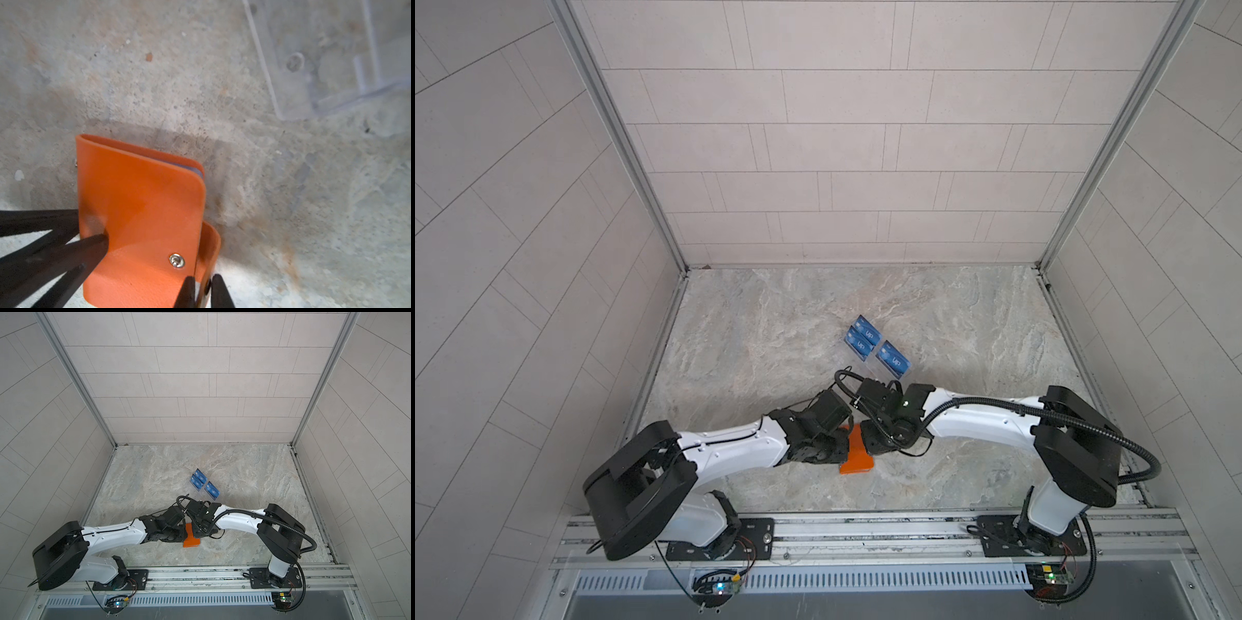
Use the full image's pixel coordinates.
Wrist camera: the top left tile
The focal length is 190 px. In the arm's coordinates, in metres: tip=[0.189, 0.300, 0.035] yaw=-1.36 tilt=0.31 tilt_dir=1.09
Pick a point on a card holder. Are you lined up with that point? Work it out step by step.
Card holder: pixel (140, 206)
Going straight down, the gripper lands at: (202, 270)
Error right in the image ≈ -0.032 m
Error up in the image ≈ 0.034 m
Image right, in the arm's axes = (cos(yaw), sin(yaw)) = (cos(-1.36), sin(-1.36)) = (0.209, -0.978)
Image up, in the arm's axes = (-sin(yaw), cos(yaw)) = (0.978, 0.209)
Move = error right × image right + error up × image up = -0.032 × (0.209, -0.978) + 0.034 × (0.978, 0.209) = (0.027, 0.038) m
Goal = tip + move = (0.189, 0.300) + (0.027, 0.038) = (0.216, 0.338) m
Distance to move = √(0.027² + 0.038²) = 0.047 m
Lined up (within 0.02 m)? 0.047 ≥ 0.02, so no
